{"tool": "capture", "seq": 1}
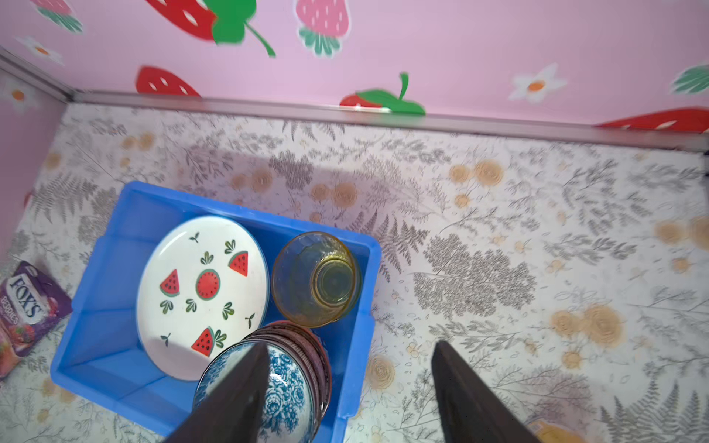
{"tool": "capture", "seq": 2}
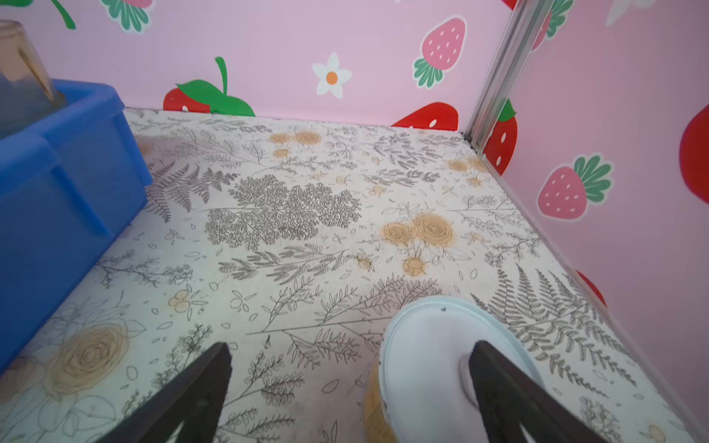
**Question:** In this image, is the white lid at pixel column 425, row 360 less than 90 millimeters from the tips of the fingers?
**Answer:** yes

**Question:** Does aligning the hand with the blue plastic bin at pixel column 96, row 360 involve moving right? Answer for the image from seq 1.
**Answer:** no

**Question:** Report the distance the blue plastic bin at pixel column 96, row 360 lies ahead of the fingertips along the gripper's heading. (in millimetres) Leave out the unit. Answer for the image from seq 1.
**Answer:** 160

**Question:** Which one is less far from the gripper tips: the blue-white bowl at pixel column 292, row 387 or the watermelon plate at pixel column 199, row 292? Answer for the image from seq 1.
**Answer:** blue-white bowl

